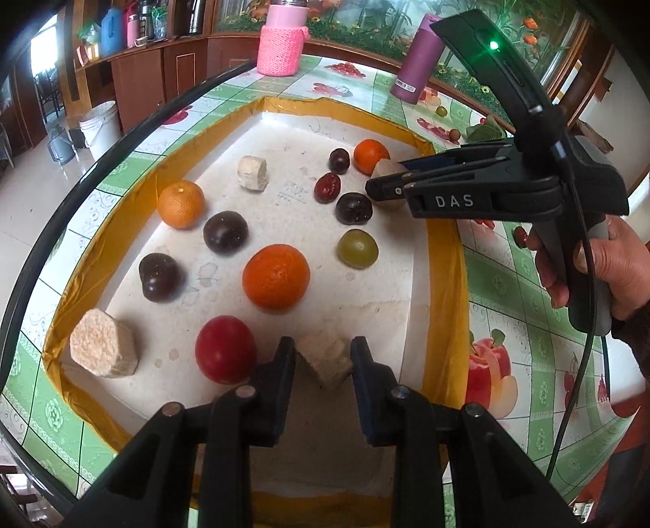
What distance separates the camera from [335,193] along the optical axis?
0.18 metres

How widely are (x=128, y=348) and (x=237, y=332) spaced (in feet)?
0.19

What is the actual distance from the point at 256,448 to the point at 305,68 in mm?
593

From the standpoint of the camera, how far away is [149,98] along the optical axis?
0.85 metres

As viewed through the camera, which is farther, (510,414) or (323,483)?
(510,414)

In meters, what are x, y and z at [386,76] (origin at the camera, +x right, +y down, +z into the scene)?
(0.151, -0.473, 0.421)

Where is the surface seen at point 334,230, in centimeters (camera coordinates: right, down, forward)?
(0.9, -3.5, 17.4)

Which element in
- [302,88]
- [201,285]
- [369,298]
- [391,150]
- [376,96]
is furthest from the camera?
[376,96]

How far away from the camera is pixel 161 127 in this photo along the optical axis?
19.8cm

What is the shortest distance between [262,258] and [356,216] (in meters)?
0.08

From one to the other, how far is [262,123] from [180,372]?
0.24m

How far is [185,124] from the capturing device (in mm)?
209

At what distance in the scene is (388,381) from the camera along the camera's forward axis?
0.274ft

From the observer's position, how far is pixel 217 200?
0.17 m

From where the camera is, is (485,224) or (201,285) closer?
(201,285)

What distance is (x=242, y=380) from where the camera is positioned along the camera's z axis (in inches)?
4.18

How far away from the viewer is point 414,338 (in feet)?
0.45
